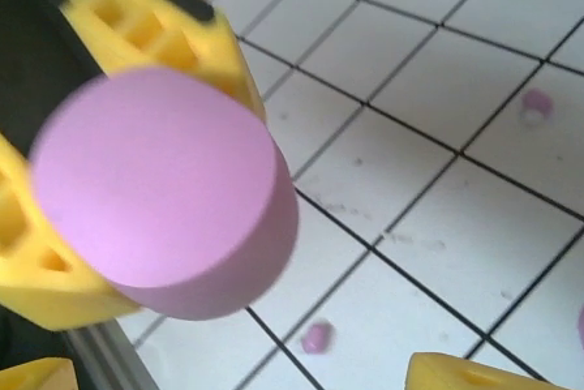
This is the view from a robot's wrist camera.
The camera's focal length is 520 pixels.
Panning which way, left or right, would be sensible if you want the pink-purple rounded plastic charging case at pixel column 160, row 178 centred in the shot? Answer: Left.
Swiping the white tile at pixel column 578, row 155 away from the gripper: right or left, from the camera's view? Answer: Right.
